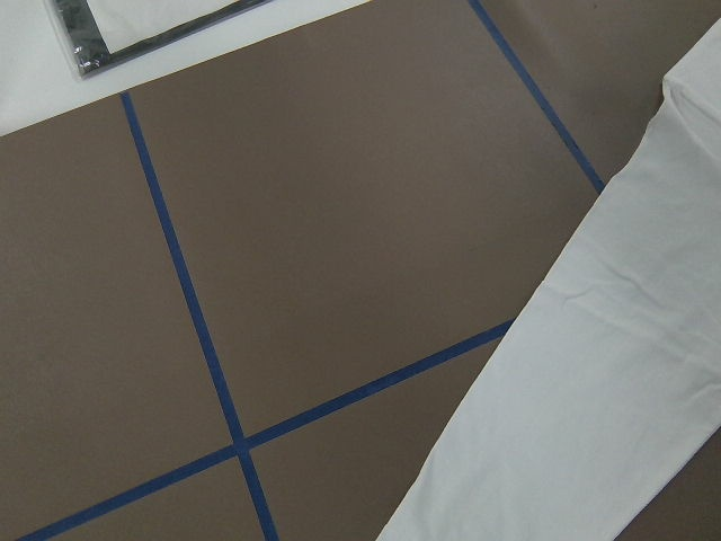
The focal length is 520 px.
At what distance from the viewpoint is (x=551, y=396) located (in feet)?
1.445

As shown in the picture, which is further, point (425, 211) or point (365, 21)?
point (365, 21)

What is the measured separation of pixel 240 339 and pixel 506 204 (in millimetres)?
280

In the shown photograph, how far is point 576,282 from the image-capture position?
474mm

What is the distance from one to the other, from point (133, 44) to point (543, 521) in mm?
753

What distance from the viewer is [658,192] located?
19.79 inches

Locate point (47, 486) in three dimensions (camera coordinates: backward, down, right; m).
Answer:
(-0.430, 0.176, -0.259)

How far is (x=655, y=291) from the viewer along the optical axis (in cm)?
46.8

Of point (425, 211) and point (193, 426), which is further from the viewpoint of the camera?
point (425, 211)

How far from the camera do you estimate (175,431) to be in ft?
1.454

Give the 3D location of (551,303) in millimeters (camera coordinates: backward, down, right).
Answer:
(-468, 27, 170)

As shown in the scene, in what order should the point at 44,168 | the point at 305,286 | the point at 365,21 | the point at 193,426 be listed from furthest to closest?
the point at 365,21
the point at 44,168
the point at 305,286
the point at 193,426

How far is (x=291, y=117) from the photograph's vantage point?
1.801ft

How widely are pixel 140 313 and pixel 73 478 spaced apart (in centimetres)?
14.5

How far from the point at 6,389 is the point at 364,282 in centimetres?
33.0

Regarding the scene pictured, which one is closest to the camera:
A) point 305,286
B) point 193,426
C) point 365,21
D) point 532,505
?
point 532,505

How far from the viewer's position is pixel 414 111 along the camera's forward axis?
546 millimetres

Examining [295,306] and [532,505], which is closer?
[532,505]

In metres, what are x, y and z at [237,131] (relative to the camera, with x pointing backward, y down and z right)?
(-0.546, -0.148, -0.129)

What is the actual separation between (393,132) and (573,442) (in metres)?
0.334

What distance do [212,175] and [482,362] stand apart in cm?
31.9

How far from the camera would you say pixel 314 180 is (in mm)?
522

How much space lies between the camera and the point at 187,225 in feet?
1.672
